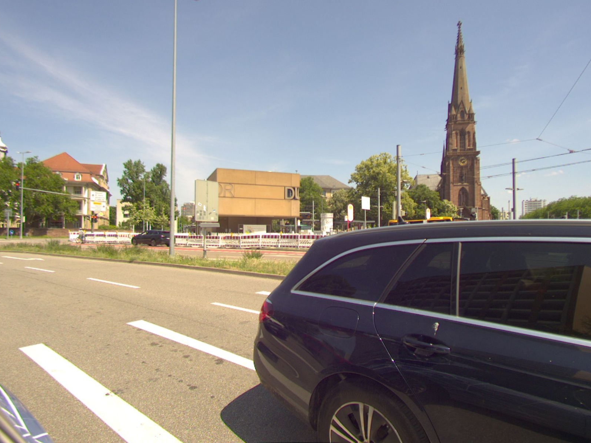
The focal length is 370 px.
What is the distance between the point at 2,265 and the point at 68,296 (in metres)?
11.3

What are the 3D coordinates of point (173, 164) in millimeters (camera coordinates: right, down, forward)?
(-5442, -2429, 16336)

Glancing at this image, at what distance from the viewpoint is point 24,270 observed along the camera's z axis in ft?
45.3

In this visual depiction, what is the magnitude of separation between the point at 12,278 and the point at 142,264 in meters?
4.32

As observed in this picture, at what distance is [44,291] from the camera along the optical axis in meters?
9.02

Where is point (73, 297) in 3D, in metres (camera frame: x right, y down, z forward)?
(-4.83, 1.60, 8.07)

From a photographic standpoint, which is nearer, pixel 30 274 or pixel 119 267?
pixel 30 274

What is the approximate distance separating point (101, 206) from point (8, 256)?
2440 cm

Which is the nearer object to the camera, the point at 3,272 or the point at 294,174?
the point at 3,272

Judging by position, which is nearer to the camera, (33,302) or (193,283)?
(33,302)

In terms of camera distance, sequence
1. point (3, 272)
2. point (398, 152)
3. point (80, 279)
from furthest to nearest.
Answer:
1. point (398, 152)
2. point (3, 272)
3. point (80, 279)

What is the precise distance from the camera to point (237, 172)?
38.4 meters

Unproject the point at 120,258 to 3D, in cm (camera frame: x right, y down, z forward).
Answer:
(-791, 162, 1667)

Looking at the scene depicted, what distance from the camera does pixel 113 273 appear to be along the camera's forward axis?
12.3 meters

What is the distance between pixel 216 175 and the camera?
37633 mm

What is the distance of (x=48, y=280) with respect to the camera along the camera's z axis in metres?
10.9

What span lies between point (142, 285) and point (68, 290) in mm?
1668

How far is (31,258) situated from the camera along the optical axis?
20.5m

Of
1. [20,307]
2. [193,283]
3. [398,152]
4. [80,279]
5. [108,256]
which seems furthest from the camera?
[398,152]

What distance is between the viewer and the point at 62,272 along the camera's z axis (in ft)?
43.0

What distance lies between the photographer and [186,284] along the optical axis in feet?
31.9

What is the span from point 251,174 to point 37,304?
106ft

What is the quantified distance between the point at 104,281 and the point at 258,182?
29.4 meters
